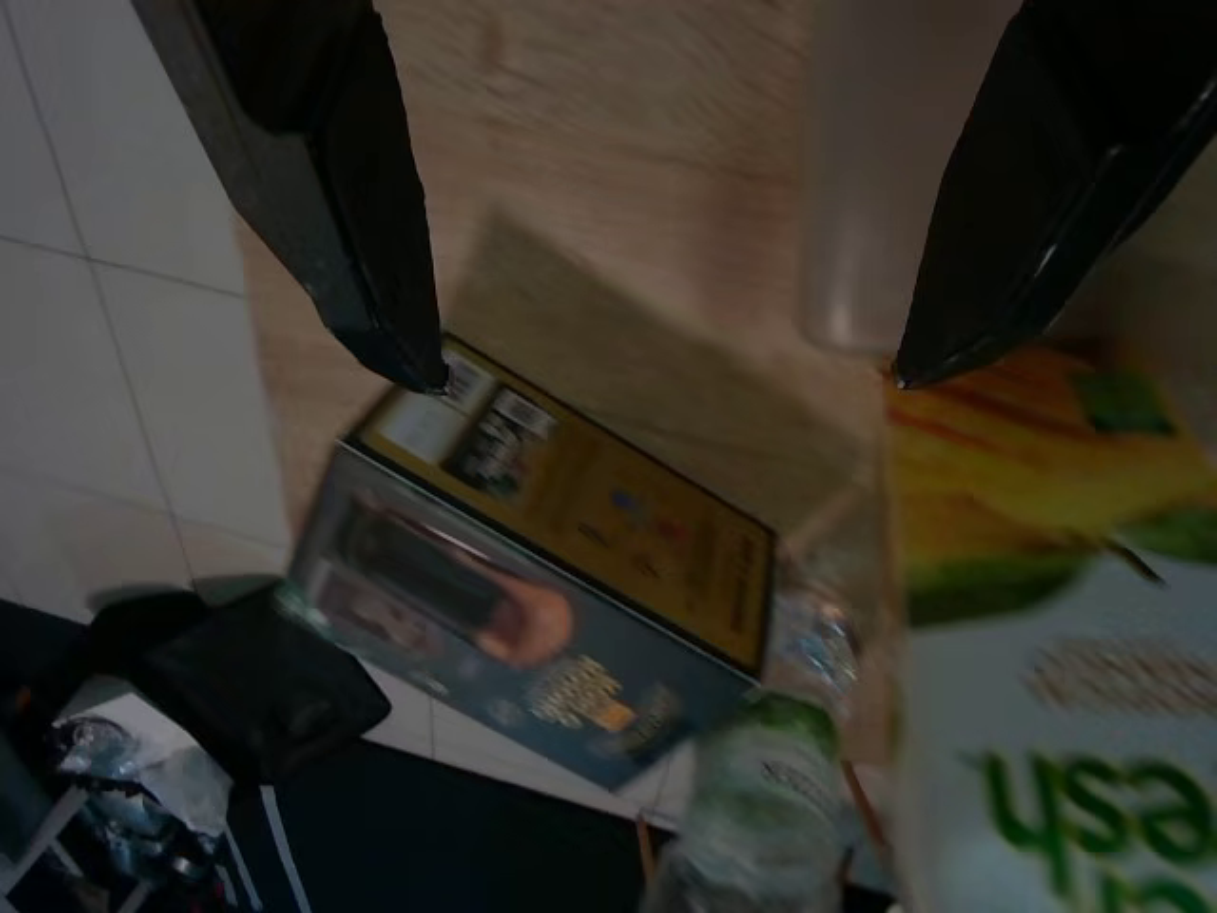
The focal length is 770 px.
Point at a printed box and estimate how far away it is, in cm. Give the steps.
Pixel: (554, 573)
Endpoints: (336, 453), (738, 699)
Apparent size = √((738 − 336)² + (699 − 453)²) = 471 px
Physical size ≈ 13.6 cm
Distance from the camera = focal length × physical size / apparent size = 770 × 13.6 / 471 = 22.2 cm
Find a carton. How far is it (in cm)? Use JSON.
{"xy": [1037, 630], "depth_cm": 14.0}
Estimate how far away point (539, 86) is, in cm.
20.4
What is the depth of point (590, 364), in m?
0.257
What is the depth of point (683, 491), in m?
0.268
